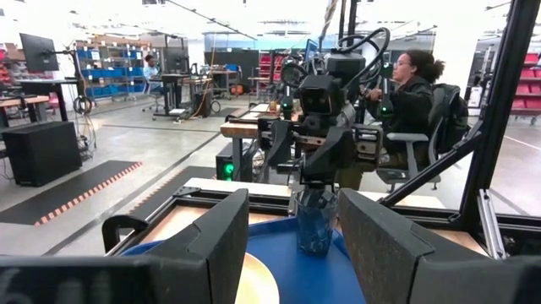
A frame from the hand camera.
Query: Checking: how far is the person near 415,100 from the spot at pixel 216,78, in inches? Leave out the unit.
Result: 171.2
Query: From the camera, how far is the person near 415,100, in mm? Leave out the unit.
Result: 1877
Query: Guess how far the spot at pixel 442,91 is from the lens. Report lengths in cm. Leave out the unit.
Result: 192.2
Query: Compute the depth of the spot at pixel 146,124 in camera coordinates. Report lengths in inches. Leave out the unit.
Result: 205.7
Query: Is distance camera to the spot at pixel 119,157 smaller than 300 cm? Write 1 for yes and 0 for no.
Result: 0
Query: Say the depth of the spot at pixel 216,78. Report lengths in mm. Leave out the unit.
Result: 5500
